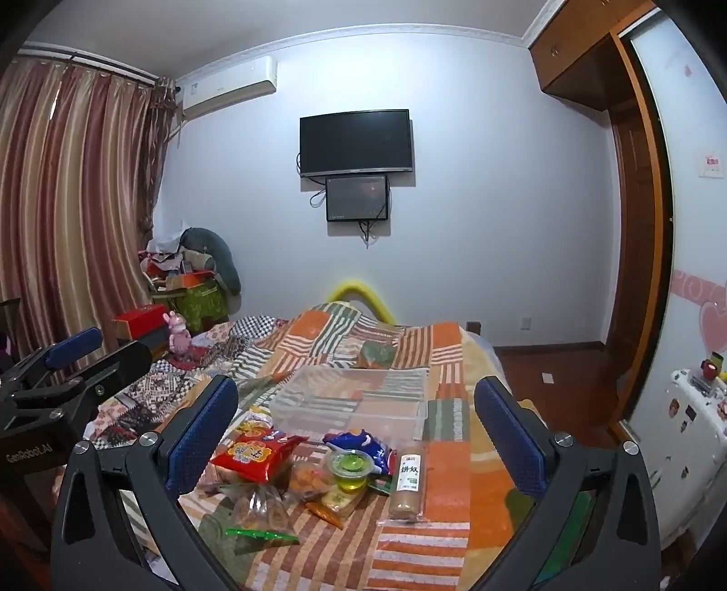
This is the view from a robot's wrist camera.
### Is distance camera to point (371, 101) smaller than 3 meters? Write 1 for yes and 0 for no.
1

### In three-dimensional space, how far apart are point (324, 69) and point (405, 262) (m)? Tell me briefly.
Straight-line distance, point (324, 69) to point (405, 262): 1.26 meters.

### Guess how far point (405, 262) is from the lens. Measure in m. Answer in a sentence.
The estimated depth of point (405, 262) from the camera is 1.46 meters.

